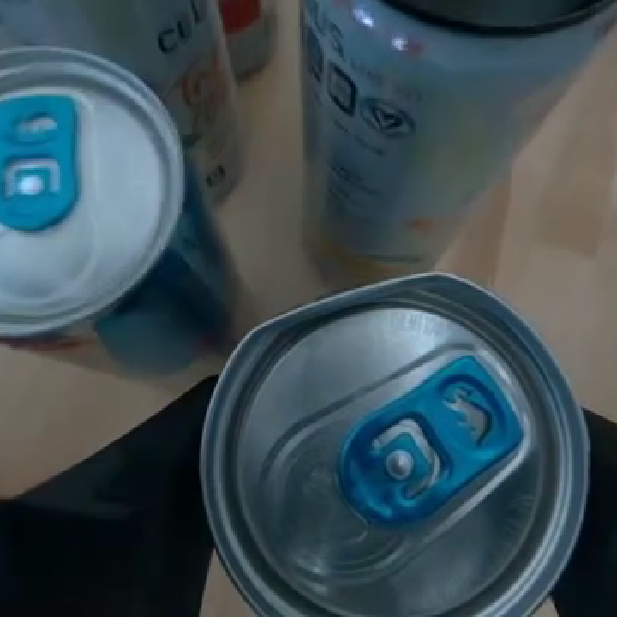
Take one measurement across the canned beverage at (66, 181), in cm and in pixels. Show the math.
True span ≈ 5.1 cm
Endpoints: (23, 346), (98, 59)
Span in the image = √((98 - 23)² + (346 - 59)²) = 297 px
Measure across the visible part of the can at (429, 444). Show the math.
True span ≈ 5.4 cm
Endpoints: (203, 444), (587, 444)
Span in the image = 587 - 203 = 384 px
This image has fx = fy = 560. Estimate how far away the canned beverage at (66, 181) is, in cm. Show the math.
Depth = focal length · true span / span in the image = 560 · 5.1 / 297 = 9.6 cm
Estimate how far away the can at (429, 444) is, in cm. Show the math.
Depth = focal length · true span / span in the image = 560 · 5.4 / 384 = 7.9 cm
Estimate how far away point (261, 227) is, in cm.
23.3
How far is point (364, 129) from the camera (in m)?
0.107
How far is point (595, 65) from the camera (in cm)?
42.4
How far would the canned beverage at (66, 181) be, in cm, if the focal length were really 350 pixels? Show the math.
Depth = focal length · true span / span in the image = 350 · 5.1 / 297 = 6.0 cm
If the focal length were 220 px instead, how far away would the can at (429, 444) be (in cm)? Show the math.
Depth = focal length · true span / span in the image = 220 · 5.4 / 384 = 3.1 cm
